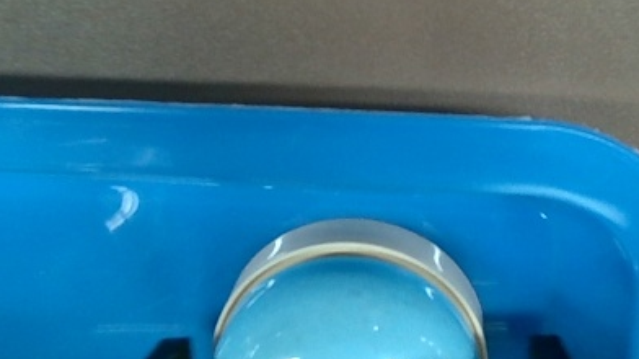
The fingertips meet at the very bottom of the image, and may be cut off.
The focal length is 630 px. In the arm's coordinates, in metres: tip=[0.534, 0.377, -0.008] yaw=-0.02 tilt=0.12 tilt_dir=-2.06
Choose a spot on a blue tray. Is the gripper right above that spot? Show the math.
Blue tray: at (59, 235)
Going straight down, the gripper lands at: (359, 353)
Offset right in the picture ≈ -0.072 m
Offset up in the picture ≈ 0.035 m
Picture right, in the arm's axes = (cos(yaw), sin(yaw)) = (cos(-0.02), sin(-0.02)) = (1.000, -0.020)
Picture up, in the arm's axes = (-sin(yaw), cos(yaw)) = (0.020, 1.000)
Move = offset right × picture right + offset up × picture up = -0.072 × (1.000, -0.020) + 0.035 × (0.020, 1.000) = (-0.071, 0.036) m
New position = tip + move = (0.534, 0.377) + (-0.071, 0.036) = (0.463, 0.413) m
Distance to move = √((-0.071)² + 0.036²) = 0.080 m
Lined up (within 0.02 m)? 0.080 ≥ 0.02, so no
